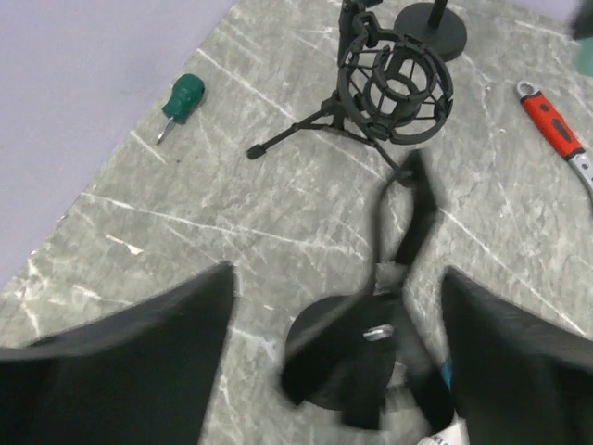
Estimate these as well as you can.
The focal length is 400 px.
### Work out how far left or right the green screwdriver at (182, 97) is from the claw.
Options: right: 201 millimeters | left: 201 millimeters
left: 201 millimeters

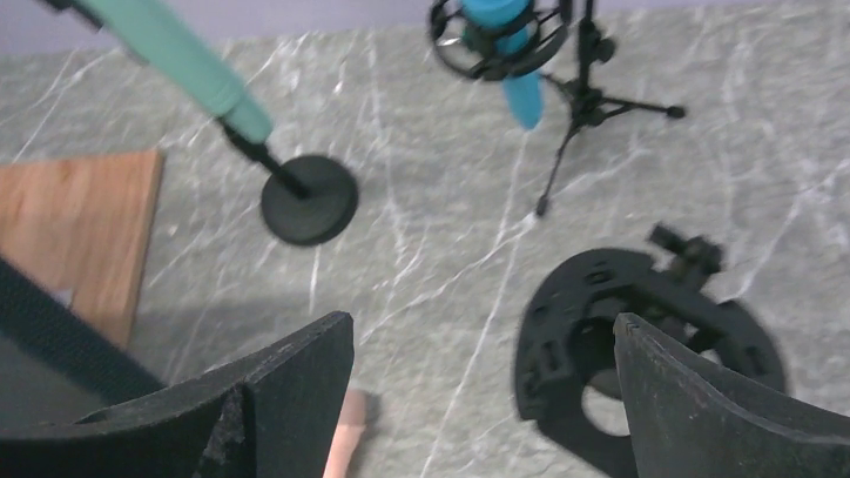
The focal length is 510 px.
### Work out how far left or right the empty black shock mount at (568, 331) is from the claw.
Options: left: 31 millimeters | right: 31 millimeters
right: 31 millimeters

